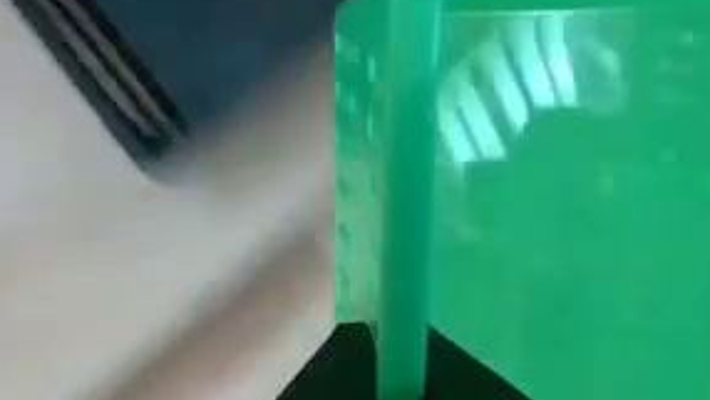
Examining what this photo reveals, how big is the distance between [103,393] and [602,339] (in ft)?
0.553

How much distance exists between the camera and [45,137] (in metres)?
0.268

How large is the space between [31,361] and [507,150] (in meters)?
0.183

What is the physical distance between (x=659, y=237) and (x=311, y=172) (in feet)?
0.418

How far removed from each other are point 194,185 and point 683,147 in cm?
15.8

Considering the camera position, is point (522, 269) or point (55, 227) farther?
point (55, 227)

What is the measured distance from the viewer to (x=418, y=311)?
3.20 inches

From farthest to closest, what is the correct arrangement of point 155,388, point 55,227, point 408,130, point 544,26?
point 155,388 → point 55,227 → point 544,26 → point 408,130

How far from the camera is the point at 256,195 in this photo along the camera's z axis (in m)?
0.269

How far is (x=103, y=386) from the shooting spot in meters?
0.263

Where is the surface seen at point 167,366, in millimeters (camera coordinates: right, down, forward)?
(-73, 65, 307)

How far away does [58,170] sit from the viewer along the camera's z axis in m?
0.268

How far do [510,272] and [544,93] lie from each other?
3.7 cm

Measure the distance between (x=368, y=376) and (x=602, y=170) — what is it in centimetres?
9.8

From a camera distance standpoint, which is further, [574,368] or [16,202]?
[16,202]

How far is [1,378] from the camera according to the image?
10.31 inches

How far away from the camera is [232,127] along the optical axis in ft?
0.888

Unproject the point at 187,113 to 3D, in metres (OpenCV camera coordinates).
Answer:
(-0.057, -0.029, 0.270)

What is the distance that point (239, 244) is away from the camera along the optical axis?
0.878ft

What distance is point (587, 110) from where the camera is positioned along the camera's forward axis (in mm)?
164

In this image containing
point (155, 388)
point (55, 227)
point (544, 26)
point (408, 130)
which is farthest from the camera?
point (155, 388)

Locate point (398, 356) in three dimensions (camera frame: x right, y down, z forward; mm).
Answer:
(4, 16, 82)

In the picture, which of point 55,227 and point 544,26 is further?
point 55,227
